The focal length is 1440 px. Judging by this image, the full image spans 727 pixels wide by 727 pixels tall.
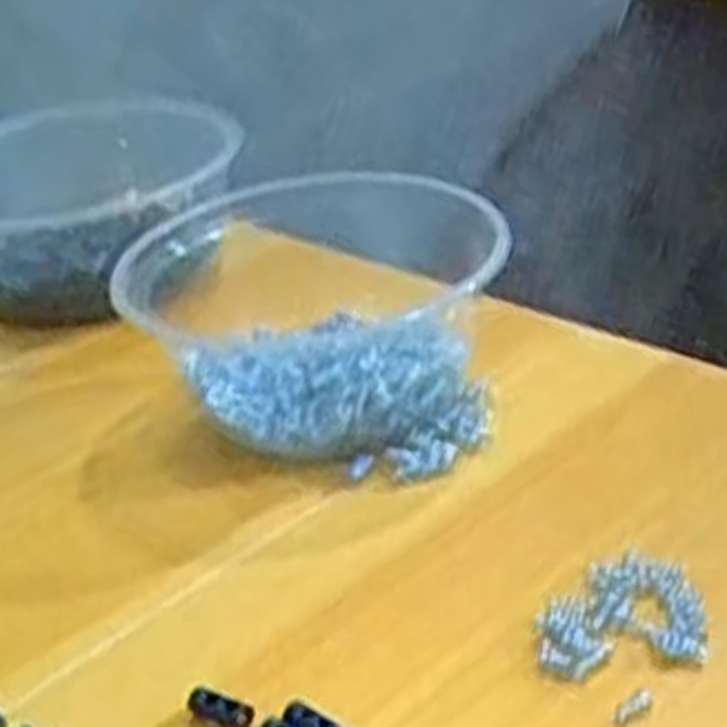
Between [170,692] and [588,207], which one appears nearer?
[170,692]

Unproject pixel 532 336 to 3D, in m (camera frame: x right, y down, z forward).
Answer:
(0.066, -0.010, 0.561)

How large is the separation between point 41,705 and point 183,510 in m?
0.103

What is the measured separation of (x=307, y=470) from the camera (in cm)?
49.8

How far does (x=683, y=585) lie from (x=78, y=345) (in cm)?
30.6

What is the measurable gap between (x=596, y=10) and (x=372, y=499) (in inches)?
26.12

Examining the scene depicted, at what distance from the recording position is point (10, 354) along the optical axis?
0.622 meters

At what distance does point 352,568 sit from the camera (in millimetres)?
447

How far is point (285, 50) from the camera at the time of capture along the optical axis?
83.7 centimetres

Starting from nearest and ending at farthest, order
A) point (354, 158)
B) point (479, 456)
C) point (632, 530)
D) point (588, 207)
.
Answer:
point (632, 530) → point (479, 456) → point (354, 158) → point (588, 207)

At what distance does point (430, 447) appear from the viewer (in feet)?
1.618

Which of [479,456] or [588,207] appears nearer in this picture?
[479,456]

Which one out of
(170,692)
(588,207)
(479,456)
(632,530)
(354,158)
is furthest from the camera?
(588,207)

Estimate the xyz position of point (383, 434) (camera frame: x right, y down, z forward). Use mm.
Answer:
(7, 24, 491)

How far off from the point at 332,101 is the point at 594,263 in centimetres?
29.7

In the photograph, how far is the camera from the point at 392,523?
466 millimetres

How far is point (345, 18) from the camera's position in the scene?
0.861 metres

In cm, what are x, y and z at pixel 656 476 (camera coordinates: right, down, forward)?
(9.6, 3.7, 46.6)

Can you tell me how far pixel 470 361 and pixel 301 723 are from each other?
19.2cm

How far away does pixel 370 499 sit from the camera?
479 millimetres

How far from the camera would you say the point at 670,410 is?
50.4cm

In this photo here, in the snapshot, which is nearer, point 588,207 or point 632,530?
point 632,530

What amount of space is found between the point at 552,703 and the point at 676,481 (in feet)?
0.352
